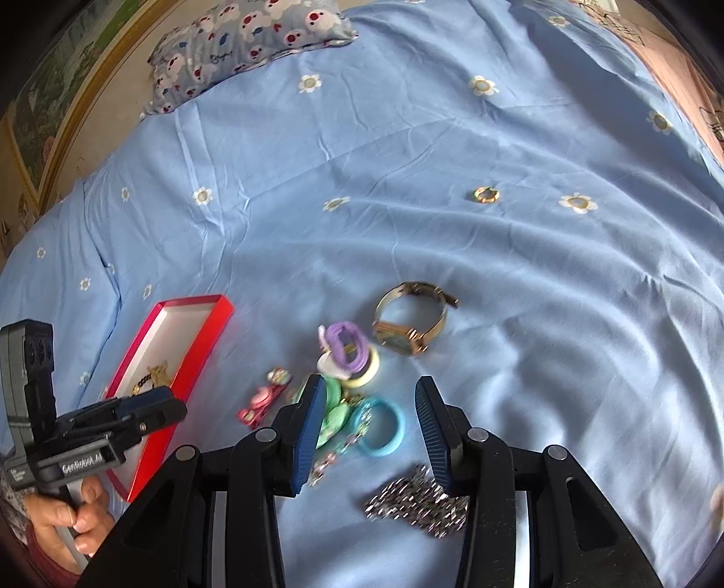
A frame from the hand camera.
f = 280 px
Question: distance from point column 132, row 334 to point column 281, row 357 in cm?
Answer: Roughly 53.9 cm.

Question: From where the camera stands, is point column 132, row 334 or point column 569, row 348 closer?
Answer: Point column 569, row 348 sits closer.

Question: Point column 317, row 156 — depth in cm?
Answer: The depth is 45.1 cm.

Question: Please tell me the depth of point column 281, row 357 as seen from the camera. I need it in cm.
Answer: Roughly 24.4 cm from the viewpoint.

